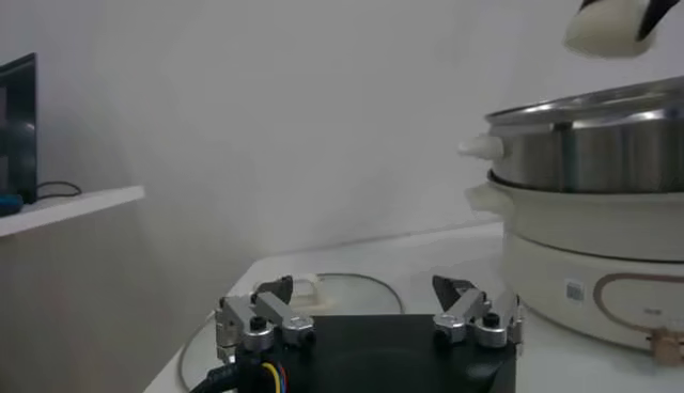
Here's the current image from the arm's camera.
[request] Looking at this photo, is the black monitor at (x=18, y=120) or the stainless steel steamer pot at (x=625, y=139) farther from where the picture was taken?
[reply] black monitor
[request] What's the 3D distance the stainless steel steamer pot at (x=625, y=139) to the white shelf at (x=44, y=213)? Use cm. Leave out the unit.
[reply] 56.2
